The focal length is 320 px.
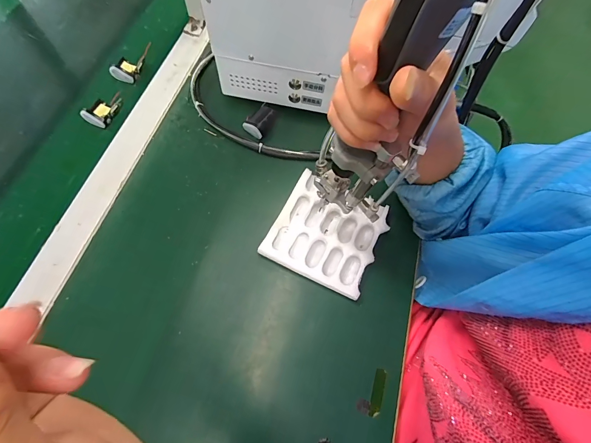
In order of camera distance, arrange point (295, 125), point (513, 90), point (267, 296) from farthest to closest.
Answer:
point (513, 90) > point (295, 125) > point (267, 296)

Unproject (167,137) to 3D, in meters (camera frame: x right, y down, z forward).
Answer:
(-0.189, -0.124, 0.474)

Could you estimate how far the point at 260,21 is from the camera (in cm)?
37.6

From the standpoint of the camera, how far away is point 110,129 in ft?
1.590

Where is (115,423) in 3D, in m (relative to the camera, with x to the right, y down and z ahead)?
(-0.085, 0.096, 0.151)

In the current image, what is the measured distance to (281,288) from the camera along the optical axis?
385mm

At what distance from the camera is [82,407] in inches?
5.81

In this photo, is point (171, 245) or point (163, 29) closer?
point (171, 245)

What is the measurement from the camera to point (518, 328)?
25.6 cm

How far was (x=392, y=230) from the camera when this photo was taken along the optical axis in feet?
1.382

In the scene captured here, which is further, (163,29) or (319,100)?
(163,29)

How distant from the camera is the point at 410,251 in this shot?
41.1cm

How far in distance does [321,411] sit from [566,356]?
225 mm

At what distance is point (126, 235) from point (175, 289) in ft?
0.324

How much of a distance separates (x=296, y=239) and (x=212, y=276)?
11.3 cm

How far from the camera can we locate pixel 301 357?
1.176ft

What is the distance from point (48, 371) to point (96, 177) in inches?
15.36

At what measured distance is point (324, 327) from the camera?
37.0 cm

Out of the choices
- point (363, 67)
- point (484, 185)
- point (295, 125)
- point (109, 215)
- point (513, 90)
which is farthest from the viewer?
point (513, 90)

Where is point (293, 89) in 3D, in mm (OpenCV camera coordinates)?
(-3, -187, 454)

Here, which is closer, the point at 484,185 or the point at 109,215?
the point at 484,185

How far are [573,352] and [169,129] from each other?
514mm

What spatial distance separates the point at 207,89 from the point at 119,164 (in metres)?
0.173
